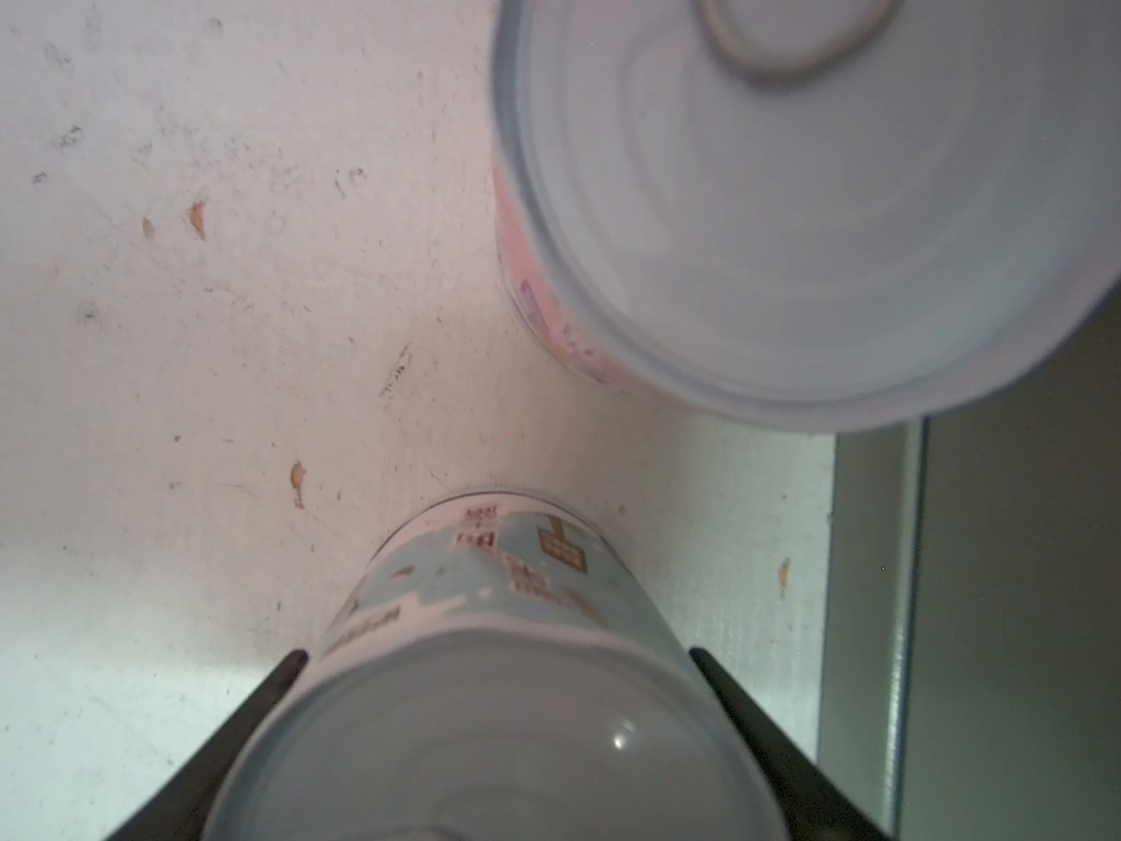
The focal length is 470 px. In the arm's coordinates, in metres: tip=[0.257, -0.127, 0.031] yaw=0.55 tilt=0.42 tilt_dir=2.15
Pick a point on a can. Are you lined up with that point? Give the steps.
Can: pixel (811, 249)
Spot straight below the gripper: (488, 624)
Error right in the picture ≈ 0.037 m
Error up in the picture ≈ 0.069 m
Picture right, in the arm's axes = (cos(yaw), sin(yaw)) = (cos(0.55), sin(0.55)) = (0.853, 0.523)
Picture up, in the arm's axes = (-sin(yaw), cos(yaw)) = (-0.523, 0.853)
Move = error right × picture right + error up × picture up = 0.037 × (0.853, 0.523) + 0.069 × (-0.523, 0.853) = (-0.005, 0.078) m
Target = tip + move = (0.257, -0.127) + (-0.005, 0.078) = (0.252, -0.049) m
Length of the move = √((-0.005)² + 0.078²) = 0.078 m
Lined up (within 0.02 m)? 0.078 ≥ 0.02, so no
